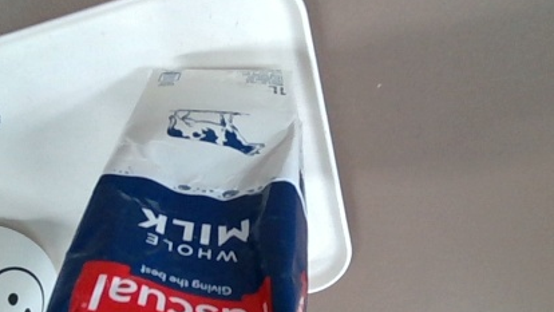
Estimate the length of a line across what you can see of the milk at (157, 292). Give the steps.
Real size ~ 6.5 cm
Edges: (53, 291), (306, 295)
Size in the image = sqrt((306 - 53)**2 + (295 - 291)**2) = 253 px
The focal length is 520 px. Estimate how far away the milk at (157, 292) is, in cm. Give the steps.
Depth = focal length * real size / size in the image = 520 * 6.5 / 253 = 13.4 cm
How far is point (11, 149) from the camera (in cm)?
32.7
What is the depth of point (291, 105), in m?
0.237
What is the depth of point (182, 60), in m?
0.291
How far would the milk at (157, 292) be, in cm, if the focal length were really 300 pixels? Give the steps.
Depth = focal length * real size / size in the image = 300 * 6.5 / 253 = 7.7 cm
